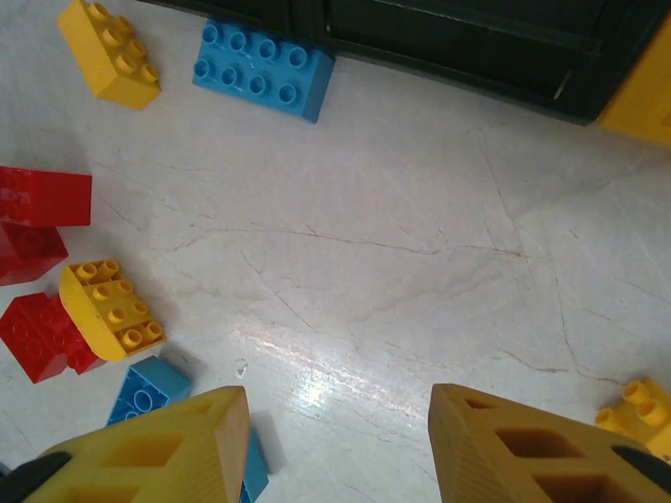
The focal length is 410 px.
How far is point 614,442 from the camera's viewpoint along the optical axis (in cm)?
6.4

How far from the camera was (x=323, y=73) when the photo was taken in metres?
0.194

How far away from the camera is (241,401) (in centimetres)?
8.7

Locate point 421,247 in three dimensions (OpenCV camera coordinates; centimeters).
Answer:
(4.3, -0.2, 19.6)

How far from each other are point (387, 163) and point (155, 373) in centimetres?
17.4

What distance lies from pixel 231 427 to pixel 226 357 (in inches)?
6.58

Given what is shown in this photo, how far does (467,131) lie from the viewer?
0.184m

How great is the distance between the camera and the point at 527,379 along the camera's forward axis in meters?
0.186

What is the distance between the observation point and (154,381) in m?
0.230

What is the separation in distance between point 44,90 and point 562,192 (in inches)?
12.15

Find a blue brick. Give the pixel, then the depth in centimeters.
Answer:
(263,68), 19.3 centimeters

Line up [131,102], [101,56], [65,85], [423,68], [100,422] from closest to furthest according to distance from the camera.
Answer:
[423,68], [101,56], [131,102], [65,85], [100,422]

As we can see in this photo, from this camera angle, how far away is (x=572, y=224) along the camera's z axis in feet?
0.571

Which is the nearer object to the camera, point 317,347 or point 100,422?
point 317,347

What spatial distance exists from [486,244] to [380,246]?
49 millimetres

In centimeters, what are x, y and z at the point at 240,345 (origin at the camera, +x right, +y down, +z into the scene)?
(-5.1, 5.3, 23.5)

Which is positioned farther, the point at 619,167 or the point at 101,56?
the point at 101,56

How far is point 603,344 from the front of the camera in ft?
0.574

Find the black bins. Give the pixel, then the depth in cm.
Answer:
[451,43], 14.6 cm
